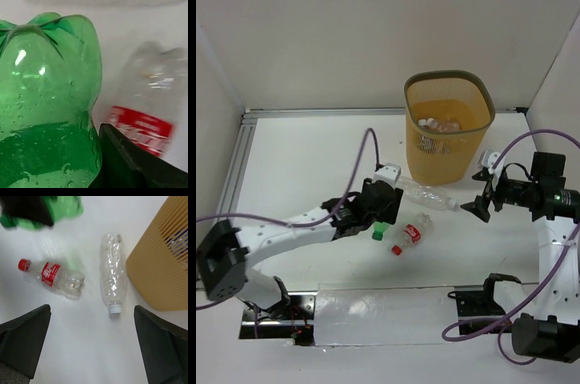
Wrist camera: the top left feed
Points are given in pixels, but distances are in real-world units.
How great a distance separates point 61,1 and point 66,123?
20.7 centimetres

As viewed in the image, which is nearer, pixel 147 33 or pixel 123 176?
pixel 123 176

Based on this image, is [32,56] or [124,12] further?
[124,12]

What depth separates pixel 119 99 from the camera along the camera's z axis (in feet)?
0.88

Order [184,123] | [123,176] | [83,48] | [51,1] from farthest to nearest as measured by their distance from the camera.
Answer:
[184,123] > [51,1] > [83,48] > [123,176]

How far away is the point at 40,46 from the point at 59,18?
0.066 ft

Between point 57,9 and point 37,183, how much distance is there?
216mm

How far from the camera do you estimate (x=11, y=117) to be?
113 millimetres

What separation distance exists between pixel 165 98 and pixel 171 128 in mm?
25

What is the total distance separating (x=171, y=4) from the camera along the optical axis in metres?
0.32

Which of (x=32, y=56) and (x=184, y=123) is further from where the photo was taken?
(x=184, y=123)

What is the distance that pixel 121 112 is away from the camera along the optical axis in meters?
0.25

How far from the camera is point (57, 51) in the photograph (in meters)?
0.11

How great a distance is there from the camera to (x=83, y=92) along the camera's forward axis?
119 millimetres

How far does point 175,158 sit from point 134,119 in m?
0.09

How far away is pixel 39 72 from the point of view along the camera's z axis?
108mm

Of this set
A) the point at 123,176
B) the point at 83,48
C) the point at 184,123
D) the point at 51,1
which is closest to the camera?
the point at 123,176

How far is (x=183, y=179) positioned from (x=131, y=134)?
0.17 metres

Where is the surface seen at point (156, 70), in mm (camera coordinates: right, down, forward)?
(54, -21, 259)

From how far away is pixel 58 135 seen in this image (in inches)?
4.58

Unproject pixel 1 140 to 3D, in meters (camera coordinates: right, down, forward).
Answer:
(-0.039, 0.020, 0.117)

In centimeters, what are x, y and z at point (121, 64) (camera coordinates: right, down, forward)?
(2.8, -3.1, 30.1)

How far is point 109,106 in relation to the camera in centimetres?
29.7
